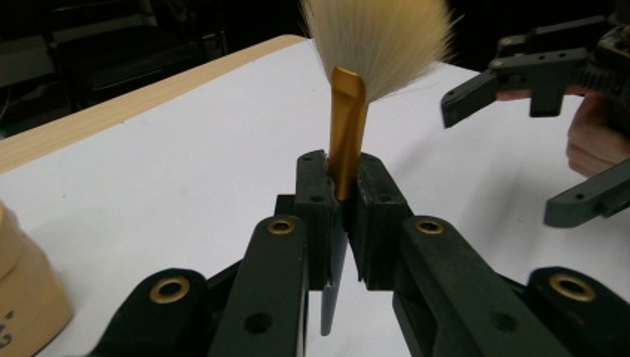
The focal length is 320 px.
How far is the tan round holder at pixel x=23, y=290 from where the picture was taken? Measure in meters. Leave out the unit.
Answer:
0.154
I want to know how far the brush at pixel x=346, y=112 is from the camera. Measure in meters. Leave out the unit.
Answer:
0.083
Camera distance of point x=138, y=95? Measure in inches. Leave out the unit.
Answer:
17.2
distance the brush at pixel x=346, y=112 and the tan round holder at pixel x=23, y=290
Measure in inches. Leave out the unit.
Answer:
7.1
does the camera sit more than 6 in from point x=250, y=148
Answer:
yes
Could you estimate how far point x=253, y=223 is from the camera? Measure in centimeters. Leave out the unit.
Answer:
24.5
